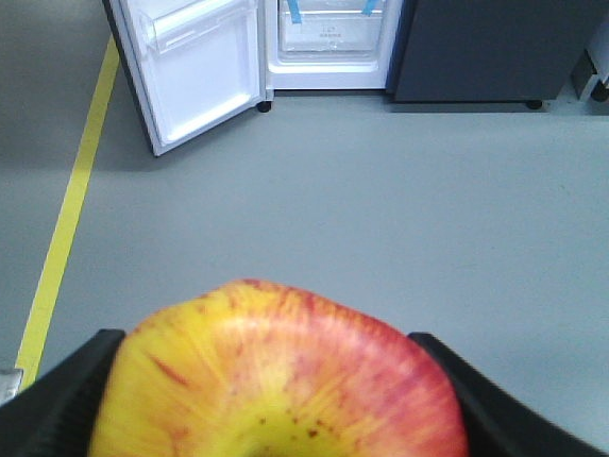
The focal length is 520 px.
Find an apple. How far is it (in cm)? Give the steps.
Pixel: (258, 395)
Opposite edges: (104, 395), (454, 395)
Size in pixels = 454 − 104 = 350 px
Actual size ≈ 6.1 cm
Depth = focal length × actual size ÷ size in pixels = 520 × 6.1 ÷ 350 = 9.1 cm
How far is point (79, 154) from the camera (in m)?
1.556
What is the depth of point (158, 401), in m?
0.087
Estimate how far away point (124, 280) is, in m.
1.315
